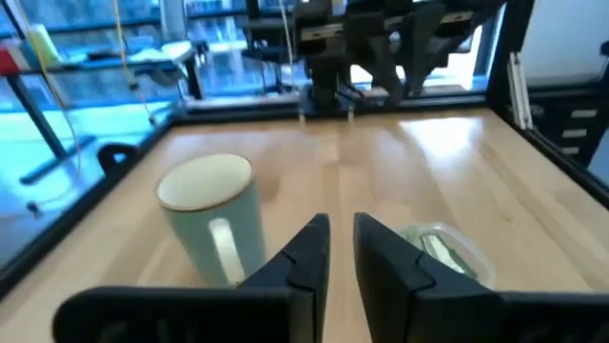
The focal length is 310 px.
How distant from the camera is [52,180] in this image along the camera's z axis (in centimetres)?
236.4

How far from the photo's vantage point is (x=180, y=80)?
2.94 metres

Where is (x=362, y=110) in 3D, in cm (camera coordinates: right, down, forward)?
(12.1, -14.1, 68.3)

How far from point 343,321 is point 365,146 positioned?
346 millimetres

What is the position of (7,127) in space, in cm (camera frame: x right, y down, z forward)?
(-316.9, -50.0, 322.0)

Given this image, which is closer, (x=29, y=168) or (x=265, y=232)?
(x=265, y=232)

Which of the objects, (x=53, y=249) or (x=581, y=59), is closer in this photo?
(x=53, y=249)

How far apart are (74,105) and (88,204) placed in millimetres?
4004

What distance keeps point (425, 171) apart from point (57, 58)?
233.9cm

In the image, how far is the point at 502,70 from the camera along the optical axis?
0.62 m

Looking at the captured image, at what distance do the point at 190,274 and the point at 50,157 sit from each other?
3.19m

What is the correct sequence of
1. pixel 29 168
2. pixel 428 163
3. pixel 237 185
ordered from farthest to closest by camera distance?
pixel 29 168 > pixel 428 163 > pixel 237 185

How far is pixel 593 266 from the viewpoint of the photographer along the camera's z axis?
31.2cm

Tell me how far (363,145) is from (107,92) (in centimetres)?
390.0

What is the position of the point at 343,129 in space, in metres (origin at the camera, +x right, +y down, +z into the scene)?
(0.074, -0.094, 0.639)

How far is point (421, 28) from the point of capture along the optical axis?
28.1 centimetres

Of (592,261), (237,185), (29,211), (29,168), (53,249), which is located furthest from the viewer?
(29,168)

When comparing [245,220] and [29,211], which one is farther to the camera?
[29,211]

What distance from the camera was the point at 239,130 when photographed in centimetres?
68.4

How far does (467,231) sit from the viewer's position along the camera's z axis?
368 millimetres

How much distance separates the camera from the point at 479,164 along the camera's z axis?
0.49 m

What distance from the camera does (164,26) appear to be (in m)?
2.72

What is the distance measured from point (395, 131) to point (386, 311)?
569 mm
